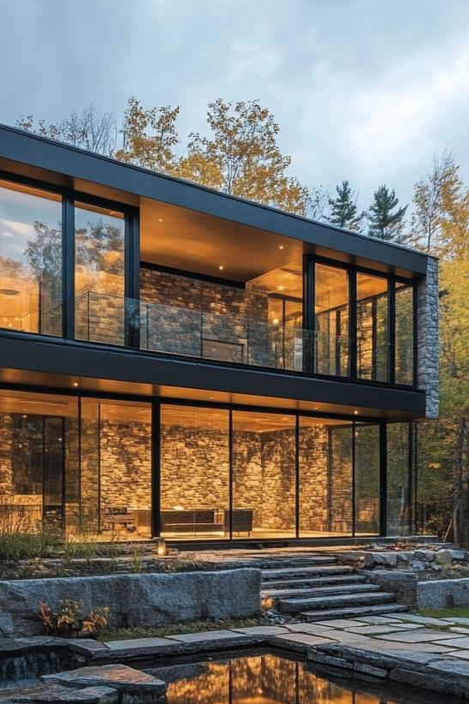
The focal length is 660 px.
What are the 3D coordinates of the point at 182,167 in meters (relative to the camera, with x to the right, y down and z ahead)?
(-1.74, -5.94, 22.61)

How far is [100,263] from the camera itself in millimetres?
11654

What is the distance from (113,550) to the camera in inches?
334

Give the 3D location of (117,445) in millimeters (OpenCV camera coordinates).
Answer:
(-2185, 1748, 12181)

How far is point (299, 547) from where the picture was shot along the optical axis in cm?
1302

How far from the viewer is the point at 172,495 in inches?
564

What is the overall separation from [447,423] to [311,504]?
613cm

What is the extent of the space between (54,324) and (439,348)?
9653 millimetres

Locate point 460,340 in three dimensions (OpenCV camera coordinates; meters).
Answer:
(5.56, -0.23, 17.13)

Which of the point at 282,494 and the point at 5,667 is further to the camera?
the point at 282,494

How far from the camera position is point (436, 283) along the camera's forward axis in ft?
53.3

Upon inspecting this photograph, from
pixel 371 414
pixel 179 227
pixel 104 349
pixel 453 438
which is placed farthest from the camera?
pixel 453 438

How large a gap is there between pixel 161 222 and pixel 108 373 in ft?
11.3

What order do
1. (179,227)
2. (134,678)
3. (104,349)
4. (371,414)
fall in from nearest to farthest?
(134,678) → (104,349) → (179,227) → (371,414)

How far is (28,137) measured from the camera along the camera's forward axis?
10506 millimetres

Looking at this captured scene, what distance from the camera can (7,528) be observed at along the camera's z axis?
9.43 m

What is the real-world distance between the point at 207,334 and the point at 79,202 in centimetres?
322

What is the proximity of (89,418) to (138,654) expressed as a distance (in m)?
6.01

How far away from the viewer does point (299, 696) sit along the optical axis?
5.49 metres

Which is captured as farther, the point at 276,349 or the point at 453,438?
the point at 453,438

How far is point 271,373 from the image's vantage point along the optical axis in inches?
511

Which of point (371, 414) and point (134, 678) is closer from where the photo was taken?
point (134, 678)

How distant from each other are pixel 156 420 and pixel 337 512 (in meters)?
4.95
